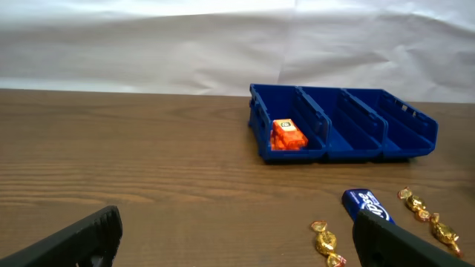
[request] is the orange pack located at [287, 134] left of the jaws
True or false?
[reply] false
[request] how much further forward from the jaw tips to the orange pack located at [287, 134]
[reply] 29 centimetres
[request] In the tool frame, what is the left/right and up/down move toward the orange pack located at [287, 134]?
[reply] 7 centimetres to the right / 10 centimetres down
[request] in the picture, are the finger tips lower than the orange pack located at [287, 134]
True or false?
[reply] true
